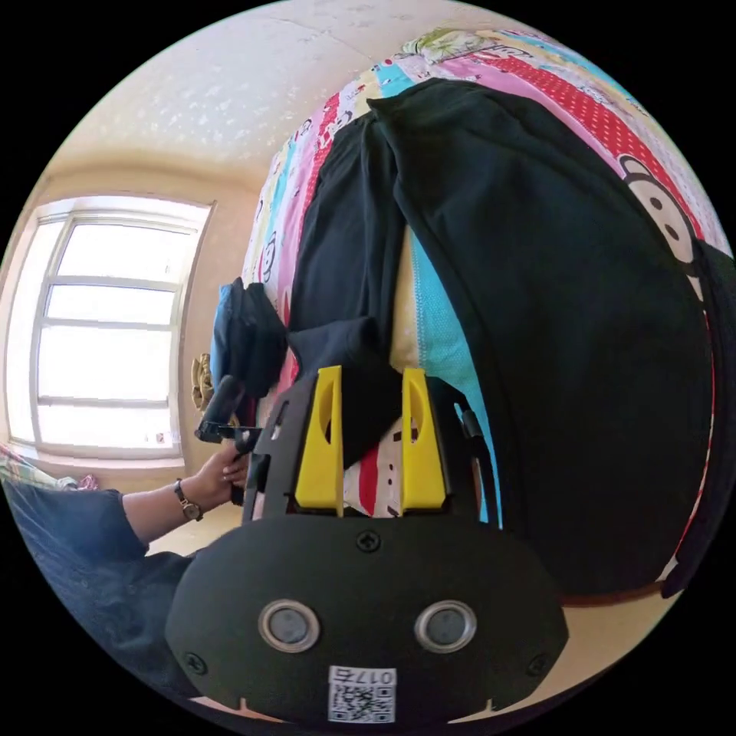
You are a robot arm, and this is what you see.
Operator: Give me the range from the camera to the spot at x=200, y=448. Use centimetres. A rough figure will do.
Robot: 107
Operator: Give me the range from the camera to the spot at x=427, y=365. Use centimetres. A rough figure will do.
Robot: 22
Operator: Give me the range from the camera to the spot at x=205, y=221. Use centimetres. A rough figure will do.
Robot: 103
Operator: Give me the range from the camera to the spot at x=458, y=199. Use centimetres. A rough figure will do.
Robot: 18
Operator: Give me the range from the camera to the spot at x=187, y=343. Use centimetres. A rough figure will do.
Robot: 104
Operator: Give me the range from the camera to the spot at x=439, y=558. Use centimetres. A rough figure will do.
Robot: 4
